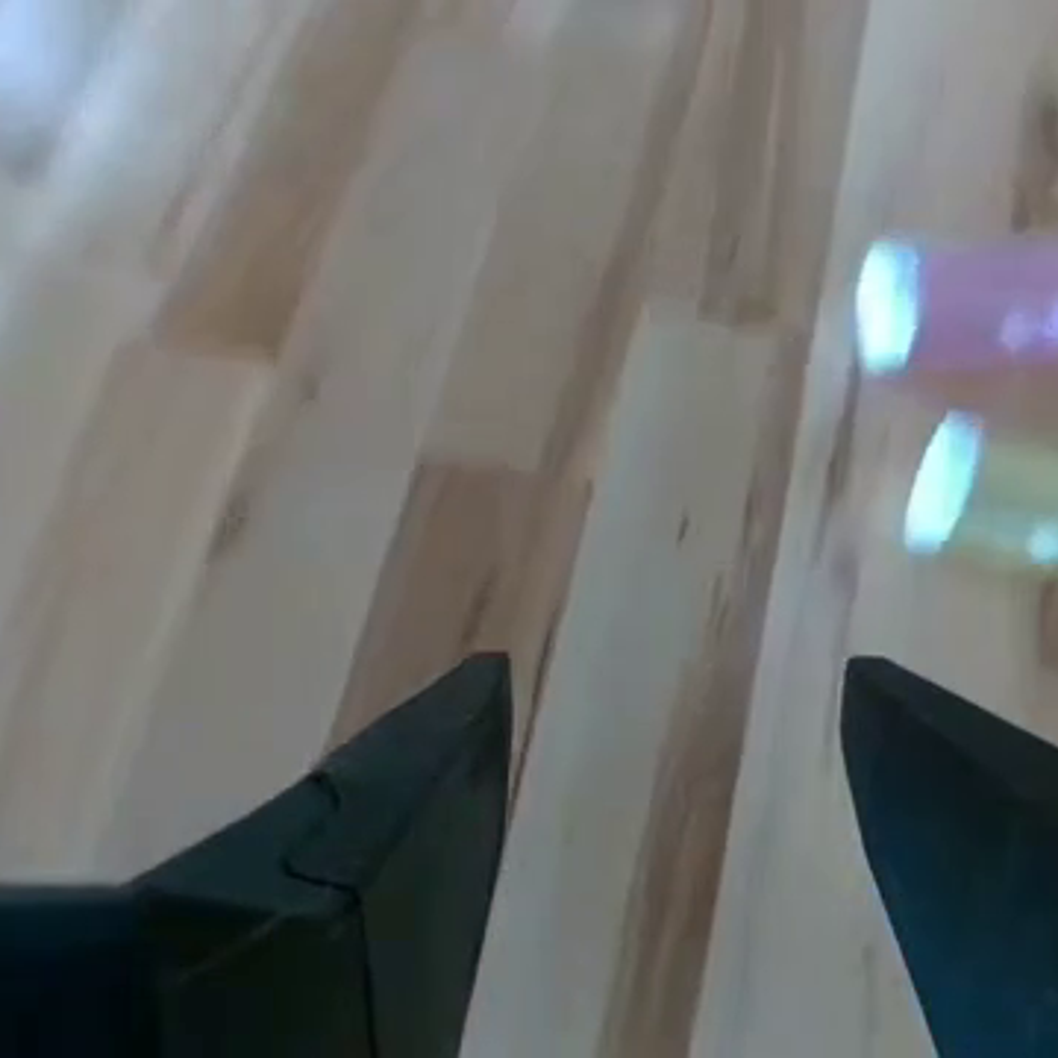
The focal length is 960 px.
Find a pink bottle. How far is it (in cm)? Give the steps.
Position in the image: (1018, 304)
Opposite edges: (1009, 243), (1012, 366)
Span in pixels = √((1012 − 1009)² + (366 − 243)²) = 123 px
Real span ≈ 2.8 cm
Distance from the camera = focal length × real span / span in pixels = 960 × 2.8 / 123 = 21.9 cm
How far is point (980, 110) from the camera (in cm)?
25.1
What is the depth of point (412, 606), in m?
0.211
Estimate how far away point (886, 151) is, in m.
0.249
